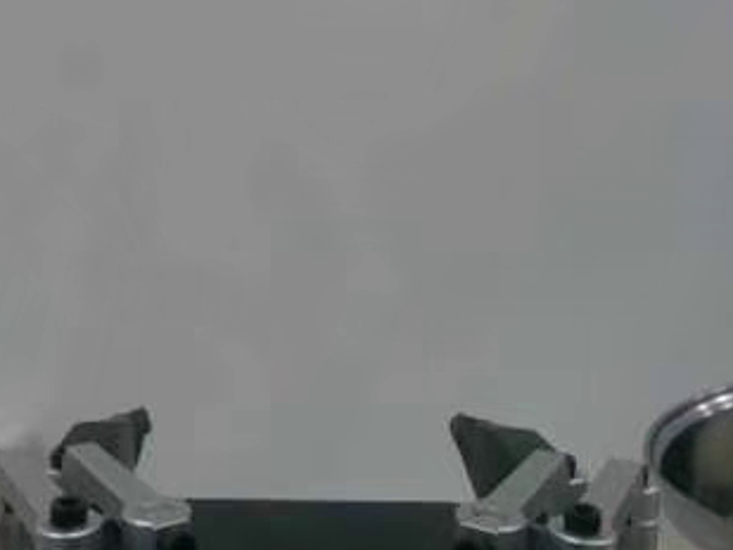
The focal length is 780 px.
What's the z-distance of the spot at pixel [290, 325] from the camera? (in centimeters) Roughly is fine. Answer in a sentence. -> From the viewpoint of this photo, the spot at pixel [290, 325] is 71 cm away.
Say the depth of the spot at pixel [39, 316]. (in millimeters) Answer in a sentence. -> Seen from the camera, the spot at pixel [39, 316] lies at a depth of 723 mm.
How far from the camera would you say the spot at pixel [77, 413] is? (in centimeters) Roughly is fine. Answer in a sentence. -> The spot at pixel [77, 413] is at a depth of 73 cm.
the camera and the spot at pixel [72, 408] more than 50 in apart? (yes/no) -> No.
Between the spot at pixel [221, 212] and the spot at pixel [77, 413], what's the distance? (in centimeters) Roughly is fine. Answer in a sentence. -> From the spot at pixel [221, 212] to the spot at pixel [77, 413] it is 24 cm.
